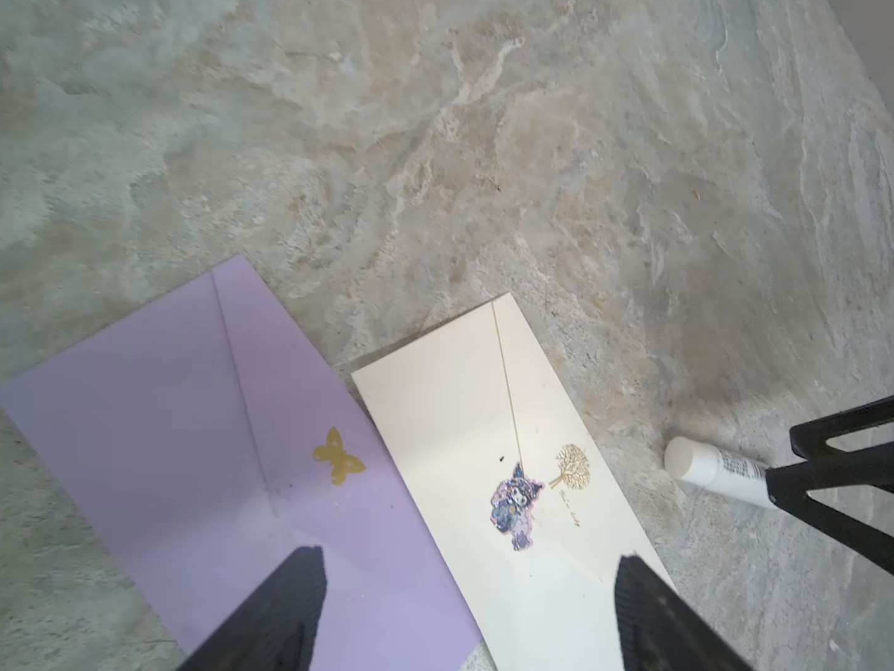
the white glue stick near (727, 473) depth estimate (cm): 25.7
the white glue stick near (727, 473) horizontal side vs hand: right
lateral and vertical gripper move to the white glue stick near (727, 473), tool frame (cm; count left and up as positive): (-16.3, -10.3)
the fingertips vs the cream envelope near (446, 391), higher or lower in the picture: lower
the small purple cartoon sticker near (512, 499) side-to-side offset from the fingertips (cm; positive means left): -2.6
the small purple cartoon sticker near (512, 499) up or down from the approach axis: down
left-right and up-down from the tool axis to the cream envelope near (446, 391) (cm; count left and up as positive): (1.0, -4.6)
